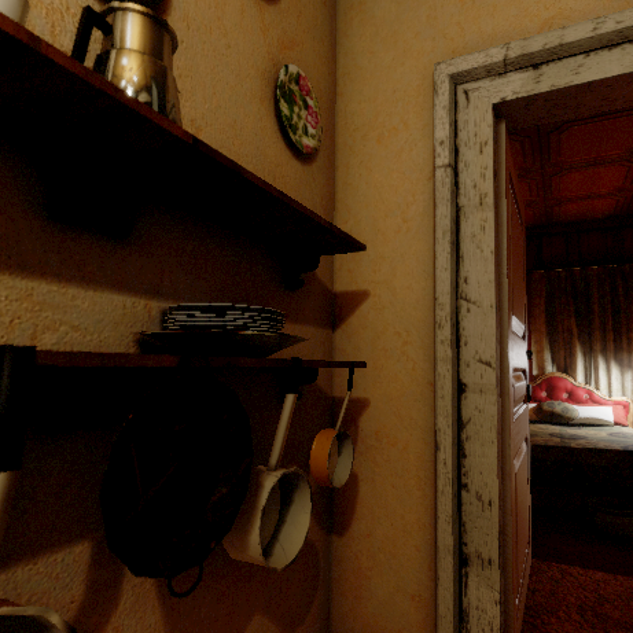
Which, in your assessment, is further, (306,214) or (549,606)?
(549,606)

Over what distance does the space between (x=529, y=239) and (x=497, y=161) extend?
13.8ft

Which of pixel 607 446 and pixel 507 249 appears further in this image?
pixel 607 446

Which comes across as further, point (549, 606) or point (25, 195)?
point (549, 606)

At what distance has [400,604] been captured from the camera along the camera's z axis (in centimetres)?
158

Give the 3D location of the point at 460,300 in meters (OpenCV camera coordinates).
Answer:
(0.54, -0.06, 1.59)

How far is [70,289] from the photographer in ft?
3.01

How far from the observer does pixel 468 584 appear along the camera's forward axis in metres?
1.47

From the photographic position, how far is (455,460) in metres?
1.52

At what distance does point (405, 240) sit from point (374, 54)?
0.84 m

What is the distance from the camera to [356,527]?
171 cm

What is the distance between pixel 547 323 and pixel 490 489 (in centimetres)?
427

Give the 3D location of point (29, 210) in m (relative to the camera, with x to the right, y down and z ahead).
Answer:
(-0.51, -0.19, 0.86)

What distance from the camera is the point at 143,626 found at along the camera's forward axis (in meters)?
1.01

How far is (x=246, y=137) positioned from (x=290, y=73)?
1.24ft

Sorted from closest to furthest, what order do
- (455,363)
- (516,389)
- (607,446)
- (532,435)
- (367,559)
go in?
(455,363) < (367,559) < (516,389) < (607,446) < (532,435)

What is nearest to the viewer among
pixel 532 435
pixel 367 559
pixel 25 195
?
pixel 25 195

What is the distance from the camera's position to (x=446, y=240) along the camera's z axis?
63.2 inches

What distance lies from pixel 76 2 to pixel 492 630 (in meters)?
2.07

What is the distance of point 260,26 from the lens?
1509 millimetres

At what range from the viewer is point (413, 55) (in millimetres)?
1805

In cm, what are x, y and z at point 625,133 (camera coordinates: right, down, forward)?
(237, -139, 318)

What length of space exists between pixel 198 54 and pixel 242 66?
19 cm
